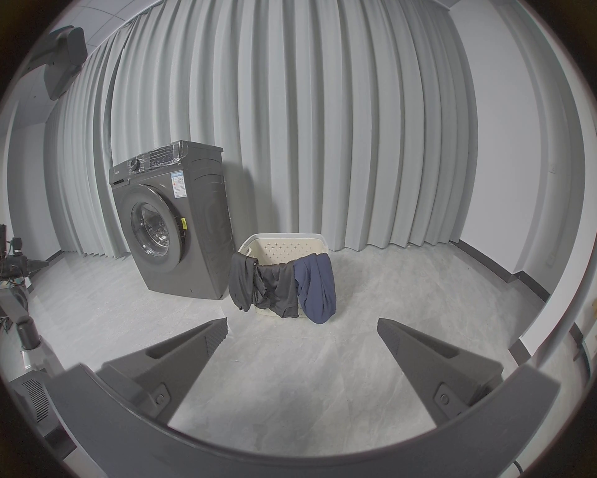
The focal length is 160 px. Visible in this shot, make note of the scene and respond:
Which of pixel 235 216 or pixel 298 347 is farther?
pixel 235 216

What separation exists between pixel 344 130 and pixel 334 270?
98.2 centimetres

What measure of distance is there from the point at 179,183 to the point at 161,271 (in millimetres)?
495

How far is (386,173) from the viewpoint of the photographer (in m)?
1.11

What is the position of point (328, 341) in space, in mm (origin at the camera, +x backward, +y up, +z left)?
(-627, -444, -127)

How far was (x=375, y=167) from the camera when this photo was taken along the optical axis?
3.648 ft

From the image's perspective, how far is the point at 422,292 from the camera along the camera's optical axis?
83.1 centimetres

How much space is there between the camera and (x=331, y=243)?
4.352 ft

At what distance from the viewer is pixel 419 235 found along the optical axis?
1.31 meters

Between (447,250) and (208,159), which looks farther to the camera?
(447,250)

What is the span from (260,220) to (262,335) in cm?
80.4

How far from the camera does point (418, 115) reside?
874 mm

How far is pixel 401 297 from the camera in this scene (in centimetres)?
82.3

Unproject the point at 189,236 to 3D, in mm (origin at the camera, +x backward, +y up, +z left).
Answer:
(-670, 9, 510)

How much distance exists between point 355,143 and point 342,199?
0.43 metres

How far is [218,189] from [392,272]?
4.152 ft

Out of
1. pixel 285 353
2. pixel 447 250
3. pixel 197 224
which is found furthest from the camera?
pixel 447 250

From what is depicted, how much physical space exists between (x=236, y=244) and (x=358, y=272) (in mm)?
960

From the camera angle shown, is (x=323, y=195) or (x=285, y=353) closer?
(x=285, y=353)

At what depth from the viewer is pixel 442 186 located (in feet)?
3.72

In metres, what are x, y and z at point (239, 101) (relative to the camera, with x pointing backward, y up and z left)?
(-0.900, 0.975, 0.420)

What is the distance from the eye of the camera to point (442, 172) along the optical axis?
1.08 metres

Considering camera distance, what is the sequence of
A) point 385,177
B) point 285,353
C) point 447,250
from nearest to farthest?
point 285,353, point 385,177, point 447,250
